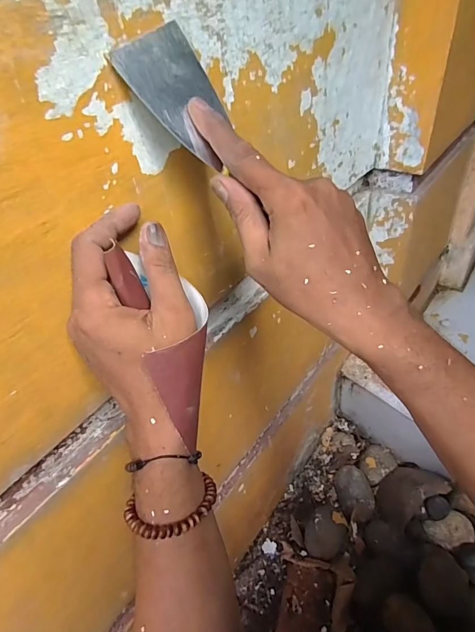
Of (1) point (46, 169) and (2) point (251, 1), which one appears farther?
(2) point (251, 1)

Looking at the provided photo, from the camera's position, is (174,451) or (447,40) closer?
(174,451)

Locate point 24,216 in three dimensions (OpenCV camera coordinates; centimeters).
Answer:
(-12.4, -5.7, 24.5)

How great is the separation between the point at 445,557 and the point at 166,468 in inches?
26.48

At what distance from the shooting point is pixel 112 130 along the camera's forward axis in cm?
27.4

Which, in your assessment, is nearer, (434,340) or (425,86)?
(434,340)

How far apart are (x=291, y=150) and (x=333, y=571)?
0.72 metres

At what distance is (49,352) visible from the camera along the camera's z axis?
28.4 centimetres

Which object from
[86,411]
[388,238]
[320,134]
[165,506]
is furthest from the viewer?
[388,238]

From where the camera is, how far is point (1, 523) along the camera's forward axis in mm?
310

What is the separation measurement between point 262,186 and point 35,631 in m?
0.43

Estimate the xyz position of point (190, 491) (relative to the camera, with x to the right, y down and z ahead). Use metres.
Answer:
(-0.034, 0.130, 0.283)

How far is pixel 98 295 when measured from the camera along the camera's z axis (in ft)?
0.83

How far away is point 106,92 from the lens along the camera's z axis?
0.862 feet

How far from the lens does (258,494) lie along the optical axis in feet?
2.34

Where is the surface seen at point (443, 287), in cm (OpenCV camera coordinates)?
(53.9, -7.2, 101.9)

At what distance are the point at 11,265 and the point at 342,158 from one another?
0.45 m

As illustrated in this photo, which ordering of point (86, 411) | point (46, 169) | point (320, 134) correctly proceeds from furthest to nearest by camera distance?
point (320, 134) > point (86, 411) > point (46, 169)

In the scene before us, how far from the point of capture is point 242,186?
0.28 meters

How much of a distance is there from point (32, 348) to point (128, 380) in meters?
0.07

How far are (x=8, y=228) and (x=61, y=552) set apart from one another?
287 millimetres

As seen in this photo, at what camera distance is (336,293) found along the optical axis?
257mm

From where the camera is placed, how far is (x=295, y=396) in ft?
2.36
